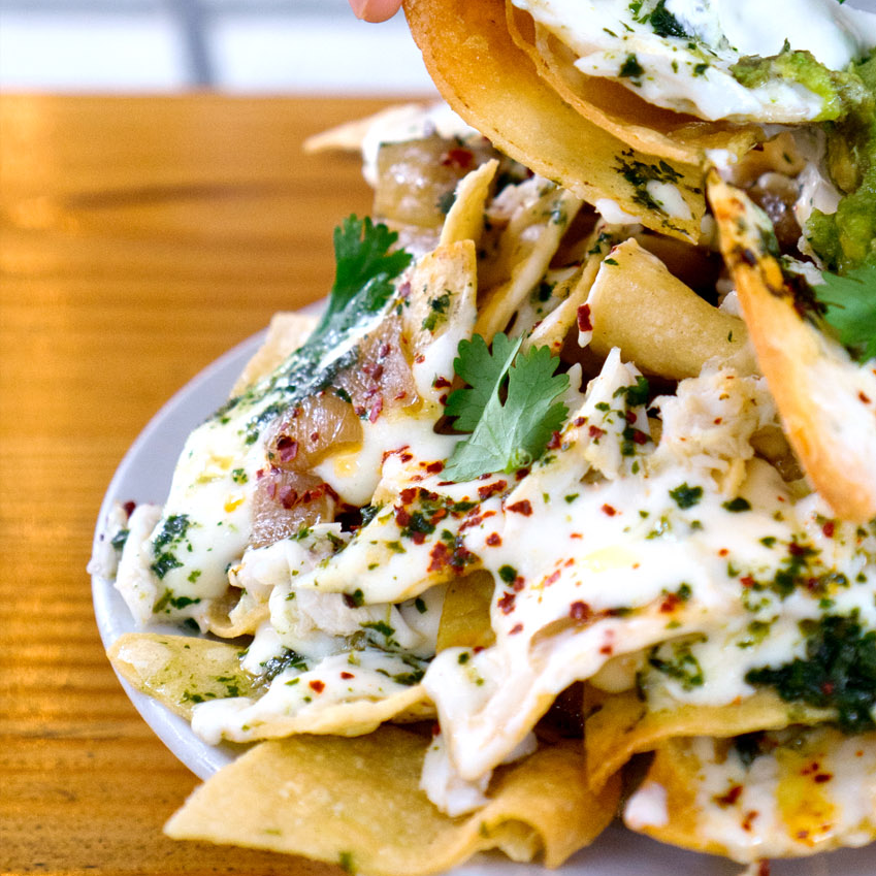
From this vantage point, how far off is the tortilla chip at column 390, row 807? In centimeters, please. Round it. 34 cm.
Camera-to-point at column 727, row 711 range? In centimeters, please. Round it. 34 cm.
How far does the camera sit from the point at column 830, row 639? In centimeters, please. Round it. 34 cm.
What depth does the camera see the point at column 796, row 590 at? In centimeters, please. Round it. 34 cm.
The point at column 482, row 654: more than 90 cm from the lens or not? Reply YES or NO. NO.
How far apart, point to point, are the point at column 482, row 654 and the tortilla chip at column 390, row 807? In centimeters, please. Round it. 3 cm.
